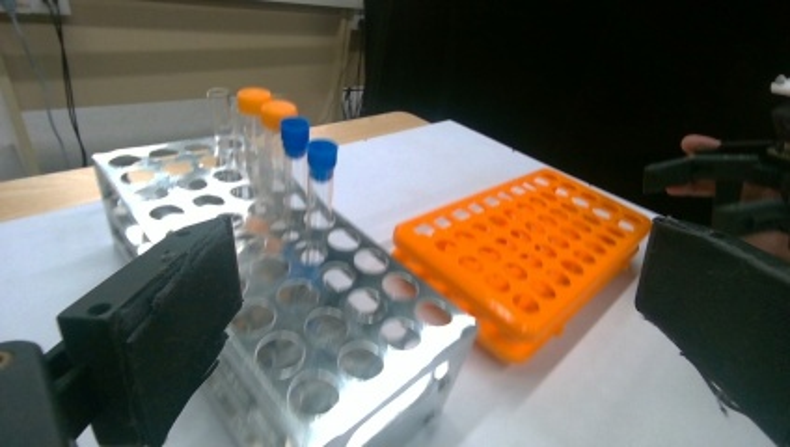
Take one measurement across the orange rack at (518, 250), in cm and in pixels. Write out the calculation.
Real size ≈ 12.6 cm
Opposite edges: (478, 194), (585, 303)
Apparent size = √((585 − 478)² + (303 − 194)²) = 153 px
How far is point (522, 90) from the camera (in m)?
1.23
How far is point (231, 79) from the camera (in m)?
1.56
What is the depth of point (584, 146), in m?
1.13
